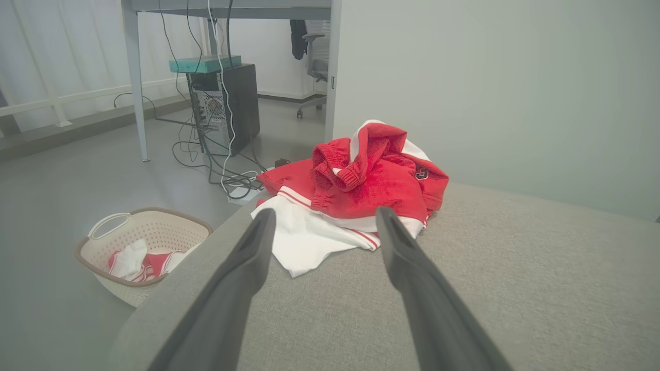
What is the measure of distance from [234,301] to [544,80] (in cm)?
80.0

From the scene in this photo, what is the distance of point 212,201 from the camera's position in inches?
45.74

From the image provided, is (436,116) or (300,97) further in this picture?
(300,97)

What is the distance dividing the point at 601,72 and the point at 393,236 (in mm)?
803

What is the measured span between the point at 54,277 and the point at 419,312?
46.05 inches

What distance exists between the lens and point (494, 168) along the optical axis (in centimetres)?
71.5

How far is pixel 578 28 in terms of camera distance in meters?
0.524

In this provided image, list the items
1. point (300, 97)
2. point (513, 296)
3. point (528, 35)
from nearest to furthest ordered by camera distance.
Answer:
point (513, 296) < point (528, 35) < point (300, 97)

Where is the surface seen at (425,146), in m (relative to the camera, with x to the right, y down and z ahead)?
(0.292, -0.098, 0.756)

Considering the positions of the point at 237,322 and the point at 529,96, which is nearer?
the point at 237,322

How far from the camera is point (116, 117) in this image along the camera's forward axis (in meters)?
1.844

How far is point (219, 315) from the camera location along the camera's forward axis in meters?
0.065

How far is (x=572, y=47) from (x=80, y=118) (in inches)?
102.22

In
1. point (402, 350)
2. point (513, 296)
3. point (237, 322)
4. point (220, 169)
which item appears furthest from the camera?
point (220, 169)

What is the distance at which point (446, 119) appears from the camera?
701mm

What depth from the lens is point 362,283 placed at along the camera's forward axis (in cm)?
27.4

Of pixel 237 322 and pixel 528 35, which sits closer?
pixel 237 322

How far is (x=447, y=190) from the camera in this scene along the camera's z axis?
453 millimetres

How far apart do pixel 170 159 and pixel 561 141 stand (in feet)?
5.753

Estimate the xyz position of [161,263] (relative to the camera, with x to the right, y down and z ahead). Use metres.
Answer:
(-0.430, 0.218, 0.651)

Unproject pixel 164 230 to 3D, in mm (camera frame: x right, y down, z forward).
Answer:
(-469, 148, 730)

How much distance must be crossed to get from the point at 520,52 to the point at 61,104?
7.780ft

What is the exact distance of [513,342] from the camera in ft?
0.721
